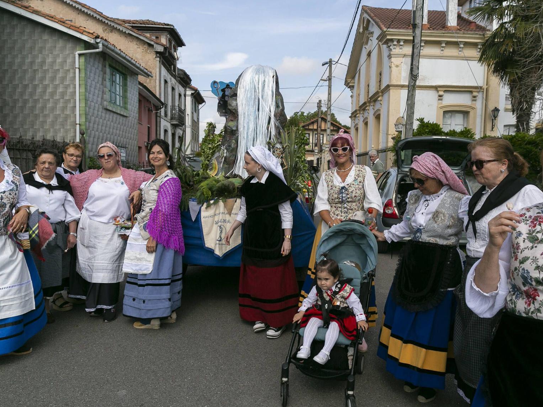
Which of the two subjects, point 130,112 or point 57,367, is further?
point 130,112

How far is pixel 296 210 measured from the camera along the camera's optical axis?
510cm

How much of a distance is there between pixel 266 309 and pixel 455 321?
84.5 inches

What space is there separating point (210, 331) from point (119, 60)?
15.1 meters

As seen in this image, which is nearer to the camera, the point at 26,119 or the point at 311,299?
the point at 311,299

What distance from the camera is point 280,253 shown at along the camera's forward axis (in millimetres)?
4672

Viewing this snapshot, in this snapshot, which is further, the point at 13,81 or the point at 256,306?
the point at 13,81

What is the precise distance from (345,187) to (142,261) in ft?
7.00

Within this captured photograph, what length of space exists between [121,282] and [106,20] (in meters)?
21.2

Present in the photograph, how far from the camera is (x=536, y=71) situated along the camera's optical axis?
969cm

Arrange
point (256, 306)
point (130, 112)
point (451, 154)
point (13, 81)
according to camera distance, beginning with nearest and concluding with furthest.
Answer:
point (256, 306) < point (451, 154) < point (13, 81) < point (130, 112)

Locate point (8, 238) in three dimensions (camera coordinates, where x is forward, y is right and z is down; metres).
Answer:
(3.95, -2.19, 0.30)

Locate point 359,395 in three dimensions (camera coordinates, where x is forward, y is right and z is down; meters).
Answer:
(3.44, 0.66, 1.45)

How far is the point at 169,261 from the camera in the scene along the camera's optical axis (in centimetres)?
480

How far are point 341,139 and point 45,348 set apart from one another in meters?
3.30

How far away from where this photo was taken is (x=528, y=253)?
6.13 feet

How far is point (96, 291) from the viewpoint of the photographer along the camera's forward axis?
504 centimetres

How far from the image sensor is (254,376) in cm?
370

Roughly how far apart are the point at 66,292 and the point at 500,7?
13140 mm

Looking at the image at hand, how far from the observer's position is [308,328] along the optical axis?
345 cm

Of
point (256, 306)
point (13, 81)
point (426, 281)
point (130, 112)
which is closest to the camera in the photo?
point (426, 281)

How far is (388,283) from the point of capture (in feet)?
21.5

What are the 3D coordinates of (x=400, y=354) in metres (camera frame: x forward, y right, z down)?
(3.25, 0.92, 1.08)
